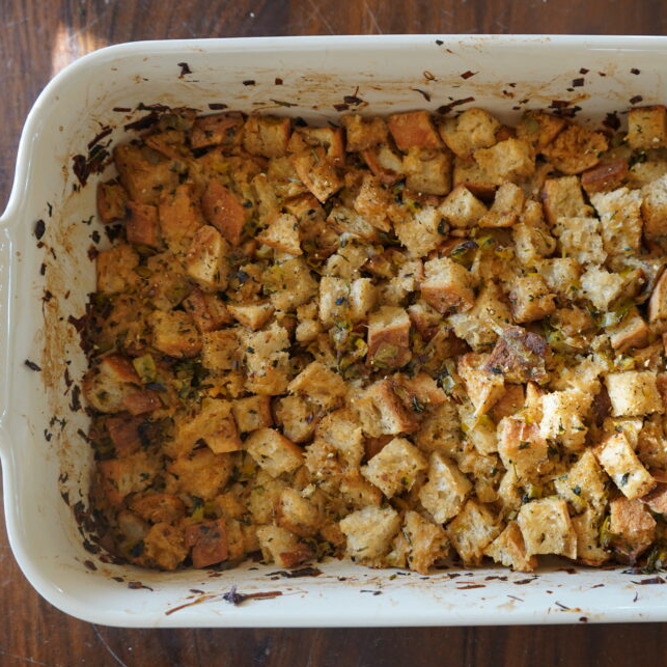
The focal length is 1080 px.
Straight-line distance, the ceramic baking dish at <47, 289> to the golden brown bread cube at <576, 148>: 23.1 centimeters.
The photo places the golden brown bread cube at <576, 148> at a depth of 47.4 centimeters.
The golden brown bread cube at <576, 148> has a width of 2.2 centimeters.
